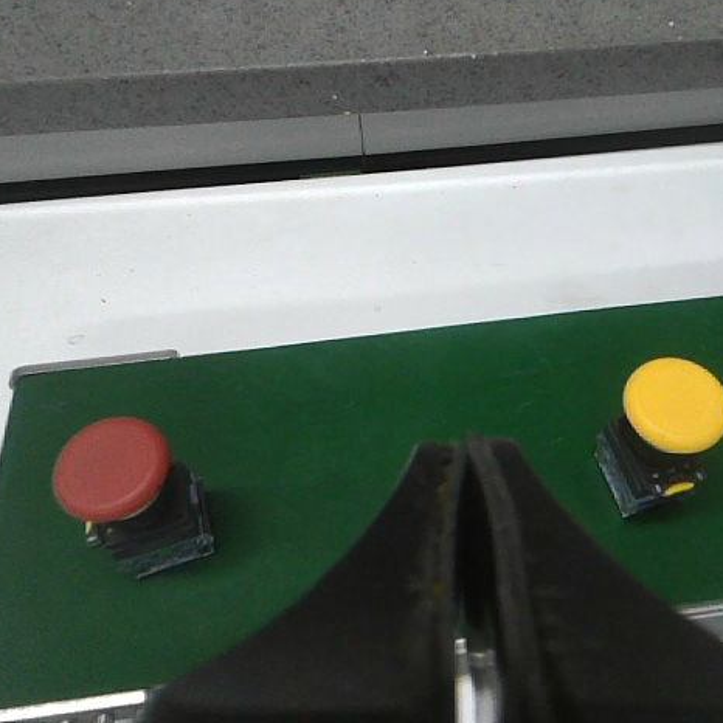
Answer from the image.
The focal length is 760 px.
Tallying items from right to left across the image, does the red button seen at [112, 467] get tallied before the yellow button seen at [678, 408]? No
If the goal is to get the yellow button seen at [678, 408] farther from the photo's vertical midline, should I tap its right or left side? Left
